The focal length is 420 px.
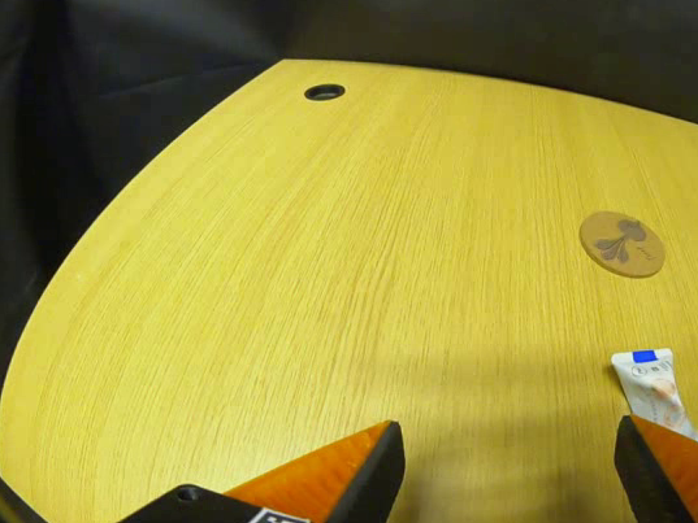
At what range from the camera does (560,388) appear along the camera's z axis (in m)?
0.22

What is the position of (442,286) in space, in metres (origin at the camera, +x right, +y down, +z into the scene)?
(0.065, 0.020, 0.287)

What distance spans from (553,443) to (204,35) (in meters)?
0.70

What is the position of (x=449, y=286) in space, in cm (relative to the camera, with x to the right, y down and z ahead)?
(7.0, 2.0, 28.7)

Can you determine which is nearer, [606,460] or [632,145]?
[606,460]

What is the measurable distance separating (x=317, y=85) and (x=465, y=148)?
24.9cm

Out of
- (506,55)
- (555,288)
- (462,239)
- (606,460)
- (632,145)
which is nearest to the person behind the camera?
(606,460)

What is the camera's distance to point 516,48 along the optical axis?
1.581 ft

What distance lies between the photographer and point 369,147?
16.31 inches

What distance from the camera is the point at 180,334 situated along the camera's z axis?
0.905 feet

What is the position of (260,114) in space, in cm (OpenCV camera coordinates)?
(-12.1, -19.3, 47.4)

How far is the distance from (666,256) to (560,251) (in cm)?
10.6

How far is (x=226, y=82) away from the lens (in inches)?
23.56

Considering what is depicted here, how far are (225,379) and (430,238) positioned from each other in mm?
193

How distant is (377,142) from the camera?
0.42 meters

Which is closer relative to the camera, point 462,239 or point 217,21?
point 462,239

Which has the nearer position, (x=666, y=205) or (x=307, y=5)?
(x=666, y=205)

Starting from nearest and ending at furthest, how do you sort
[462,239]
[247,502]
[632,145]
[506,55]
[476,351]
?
[247,502], [476,351], [462,239], [632,145], [506,55]

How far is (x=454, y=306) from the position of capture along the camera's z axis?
10.81 inches

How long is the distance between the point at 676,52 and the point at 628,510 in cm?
64.3

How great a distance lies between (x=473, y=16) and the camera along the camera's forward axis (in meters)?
0.46

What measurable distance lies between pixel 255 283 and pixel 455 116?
326 mm

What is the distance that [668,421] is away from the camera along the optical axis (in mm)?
174
